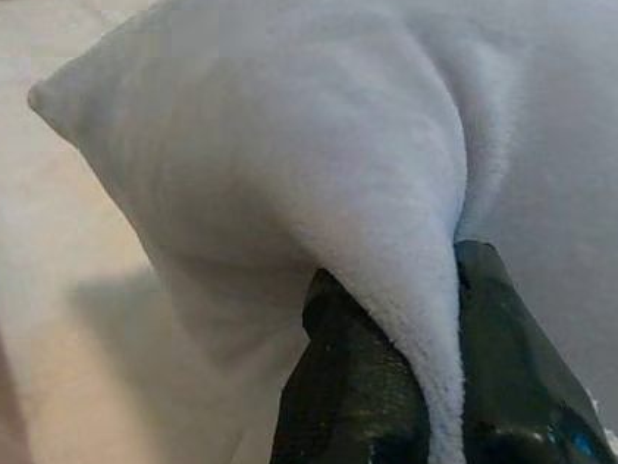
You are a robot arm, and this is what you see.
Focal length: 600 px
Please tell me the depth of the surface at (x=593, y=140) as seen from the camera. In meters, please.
Approximately 0.107 metres
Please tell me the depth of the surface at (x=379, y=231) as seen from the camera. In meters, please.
Approximately 0.071 metres
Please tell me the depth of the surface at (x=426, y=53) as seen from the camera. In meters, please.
Approximately 0.111 metres
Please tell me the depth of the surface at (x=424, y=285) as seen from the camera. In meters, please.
Approximately 0.066 metres
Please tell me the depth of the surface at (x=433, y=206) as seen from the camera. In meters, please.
Approximately 0.078 metres
